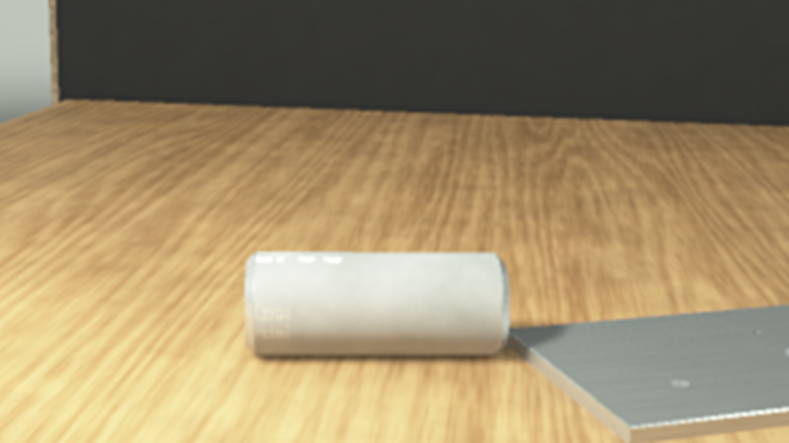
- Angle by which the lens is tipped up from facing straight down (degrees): 76°
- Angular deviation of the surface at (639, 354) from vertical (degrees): 90°
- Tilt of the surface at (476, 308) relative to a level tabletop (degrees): 78°
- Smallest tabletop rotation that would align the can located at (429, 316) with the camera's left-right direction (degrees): 4°
